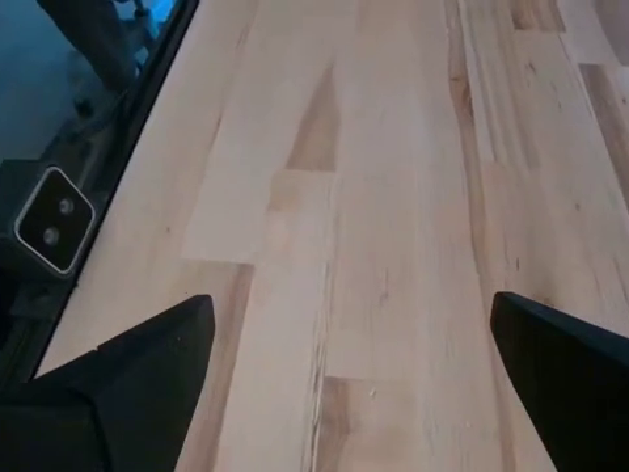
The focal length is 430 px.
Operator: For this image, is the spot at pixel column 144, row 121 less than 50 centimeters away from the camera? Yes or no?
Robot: Yes.
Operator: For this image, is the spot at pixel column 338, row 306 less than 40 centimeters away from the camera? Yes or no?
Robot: Yes.
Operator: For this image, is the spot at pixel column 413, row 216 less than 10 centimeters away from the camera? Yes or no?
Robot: No.
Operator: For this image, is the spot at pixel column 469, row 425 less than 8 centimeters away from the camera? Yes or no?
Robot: No.
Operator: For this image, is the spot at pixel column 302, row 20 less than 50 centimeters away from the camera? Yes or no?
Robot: Yes.
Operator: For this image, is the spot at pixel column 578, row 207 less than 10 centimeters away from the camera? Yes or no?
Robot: No.
